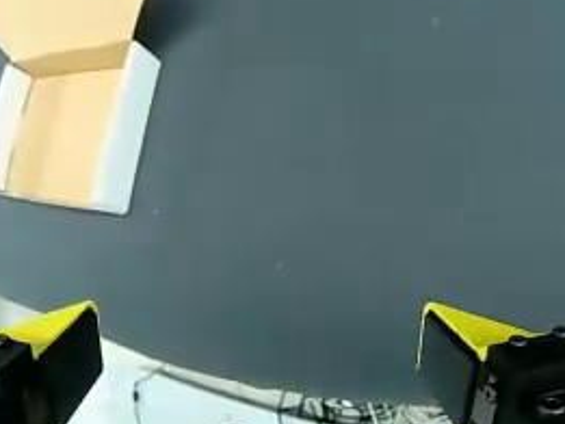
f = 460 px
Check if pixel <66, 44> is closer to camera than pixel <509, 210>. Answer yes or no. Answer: no
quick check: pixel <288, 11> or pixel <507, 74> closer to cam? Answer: pixel <507, 74>
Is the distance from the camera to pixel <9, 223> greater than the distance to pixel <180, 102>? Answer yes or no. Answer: yes
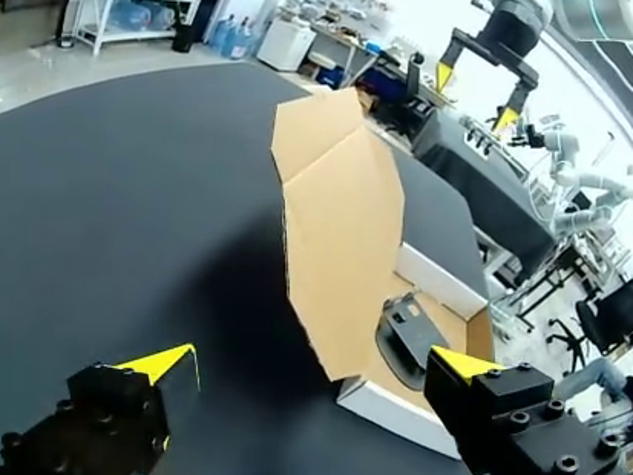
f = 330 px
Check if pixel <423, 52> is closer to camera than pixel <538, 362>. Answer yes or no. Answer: no
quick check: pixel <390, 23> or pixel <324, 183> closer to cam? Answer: pixel <324, 183>
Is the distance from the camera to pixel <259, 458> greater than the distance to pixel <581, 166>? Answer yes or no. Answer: no
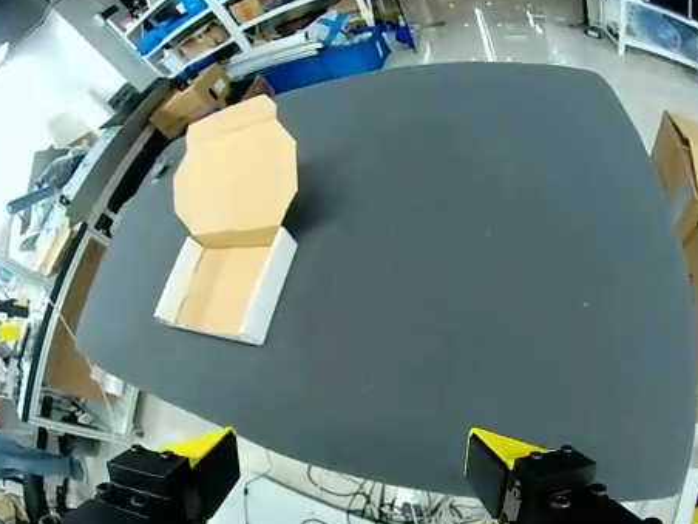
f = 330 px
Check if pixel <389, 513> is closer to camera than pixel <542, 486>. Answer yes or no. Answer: no
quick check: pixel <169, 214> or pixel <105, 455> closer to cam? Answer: pixel <169, 214>
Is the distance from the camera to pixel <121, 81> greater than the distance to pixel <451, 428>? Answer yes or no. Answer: yes
